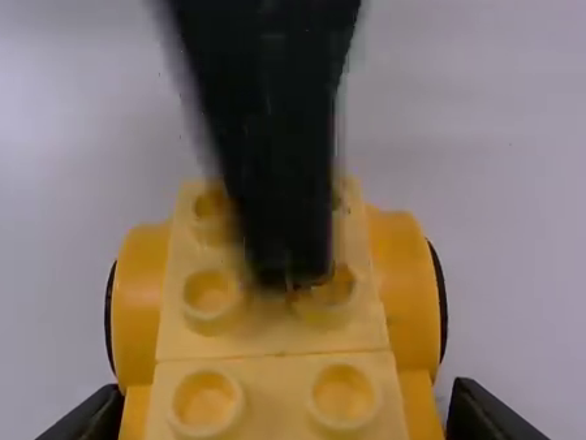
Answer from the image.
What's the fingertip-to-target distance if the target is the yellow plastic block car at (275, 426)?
Approx. 34 mm
